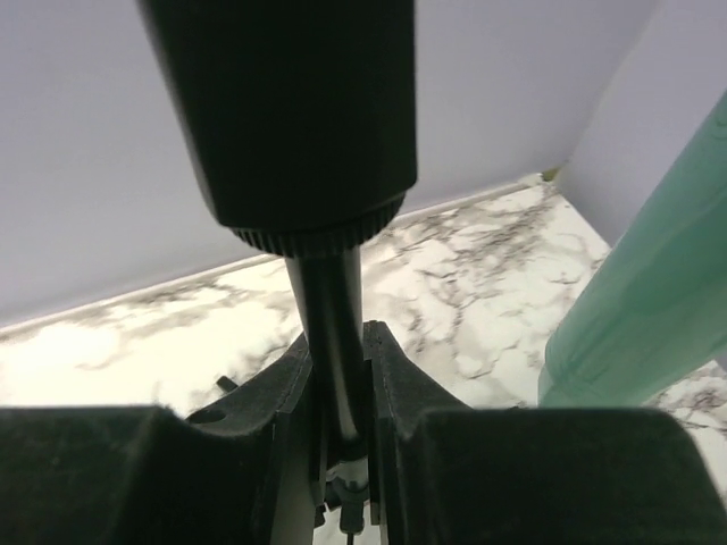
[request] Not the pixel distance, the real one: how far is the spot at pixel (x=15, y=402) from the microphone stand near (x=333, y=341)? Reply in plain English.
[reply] That's roughly 11.9 inches.
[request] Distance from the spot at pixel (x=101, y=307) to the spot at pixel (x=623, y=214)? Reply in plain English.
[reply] That's roughly 18.7 inches.
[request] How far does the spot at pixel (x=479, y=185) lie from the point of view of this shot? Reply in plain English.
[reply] It's roughly 17.6 inches from the lens.
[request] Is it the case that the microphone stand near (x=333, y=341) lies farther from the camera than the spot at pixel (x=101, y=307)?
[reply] No
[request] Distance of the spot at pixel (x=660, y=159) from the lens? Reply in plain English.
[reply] It's 15.4 inches away.
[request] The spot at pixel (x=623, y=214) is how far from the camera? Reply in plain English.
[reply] Roughly 17.3 inches.
